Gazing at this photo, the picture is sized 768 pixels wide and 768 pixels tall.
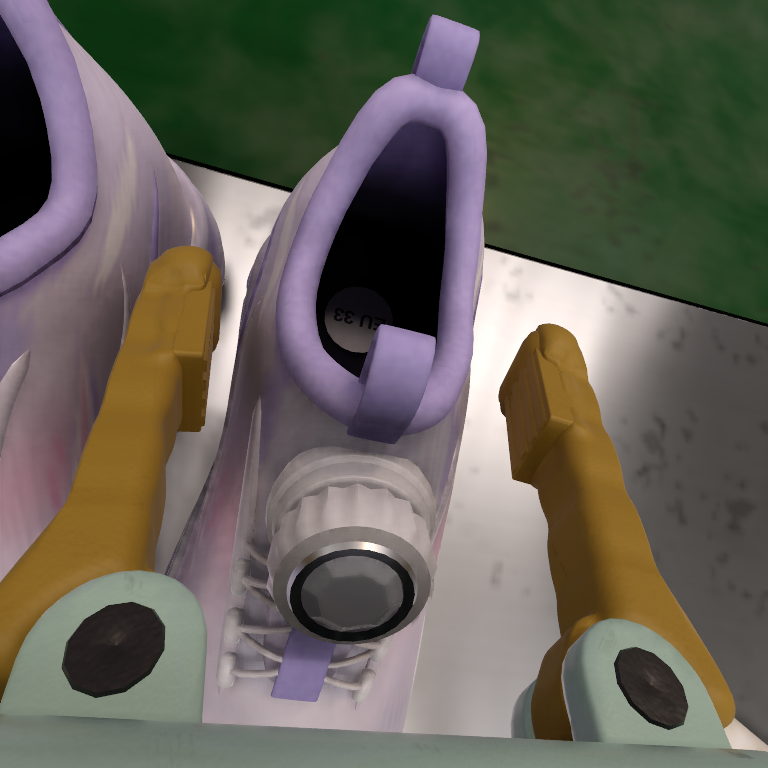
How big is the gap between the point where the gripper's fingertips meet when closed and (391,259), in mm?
51

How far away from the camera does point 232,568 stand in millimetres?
115

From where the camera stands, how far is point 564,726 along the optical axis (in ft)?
0.210

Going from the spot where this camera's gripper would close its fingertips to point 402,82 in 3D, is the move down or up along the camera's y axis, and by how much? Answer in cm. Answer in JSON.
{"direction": "up", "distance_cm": 5.0}

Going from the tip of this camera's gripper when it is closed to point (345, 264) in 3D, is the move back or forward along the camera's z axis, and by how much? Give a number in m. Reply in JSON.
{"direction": "forward", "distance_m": 0.036}

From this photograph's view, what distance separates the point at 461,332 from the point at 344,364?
61mm

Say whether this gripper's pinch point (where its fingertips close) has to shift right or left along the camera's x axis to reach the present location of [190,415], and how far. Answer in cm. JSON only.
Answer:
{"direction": "left", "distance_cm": 3.8}

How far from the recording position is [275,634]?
4.43 inches

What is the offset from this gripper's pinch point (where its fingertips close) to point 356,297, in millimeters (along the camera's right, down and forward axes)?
(-7, -17, 34)

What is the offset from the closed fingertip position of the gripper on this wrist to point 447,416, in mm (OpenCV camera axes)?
(17, 21, -29)

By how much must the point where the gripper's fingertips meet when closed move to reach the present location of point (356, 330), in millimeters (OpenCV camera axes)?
(-6, -5, 31)

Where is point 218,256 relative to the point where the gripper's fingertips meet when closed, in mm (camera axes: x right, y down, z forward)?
(-57, -32, 40)

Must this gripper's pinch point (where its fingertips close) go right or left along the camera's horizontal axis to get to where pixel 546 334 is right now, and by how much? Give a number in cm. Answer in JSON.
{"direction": "right", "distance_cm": 4.6}

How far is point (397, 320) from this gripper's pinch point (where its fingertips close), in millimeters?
38

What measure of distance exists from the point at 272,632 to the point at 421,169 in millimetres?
126

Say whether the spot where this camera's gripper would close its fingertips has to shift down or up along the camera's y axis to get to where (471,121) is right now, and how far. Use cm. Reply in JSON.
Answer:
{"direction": "up", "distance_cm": 4.3}

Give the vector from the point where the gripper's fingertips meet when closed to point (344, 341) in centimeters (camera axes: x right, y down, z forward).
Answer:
(-1.0, -0.1, 3.0)

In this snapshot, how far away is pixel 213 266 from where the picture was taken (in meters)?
0.117

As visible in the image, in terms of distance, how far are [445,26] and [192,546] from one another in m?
0.139

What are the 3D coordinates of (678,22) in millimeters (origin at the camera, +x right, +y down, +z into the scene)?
(176, -216, 289)
